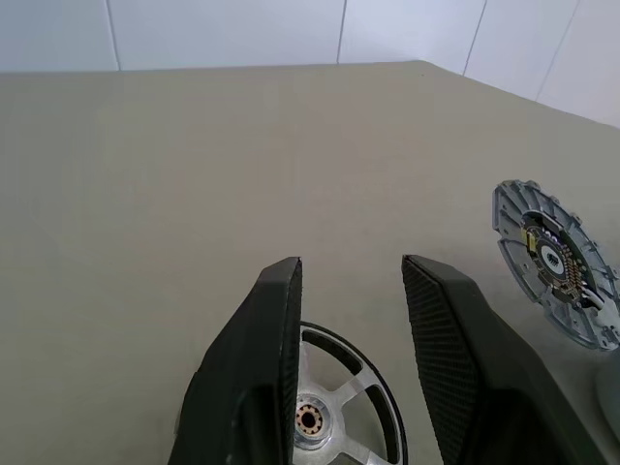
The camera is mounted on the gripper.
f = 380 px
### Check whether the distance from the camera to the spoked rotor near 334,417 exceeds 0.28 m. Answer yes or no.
No.

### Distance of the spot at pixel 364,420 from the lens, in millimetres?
Approximately 158 mm.

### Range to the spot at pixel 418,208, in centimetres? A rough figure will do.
Approximately 31 cm.

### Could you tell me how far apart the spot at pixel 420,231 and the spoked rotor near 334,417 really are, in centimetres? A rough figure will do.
Approximately 18 cm.

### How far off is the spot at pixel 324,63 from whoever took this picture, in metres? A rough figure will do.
Approximately 0.69 m.

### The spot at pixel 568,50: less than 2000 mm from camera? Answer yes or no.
Yes.

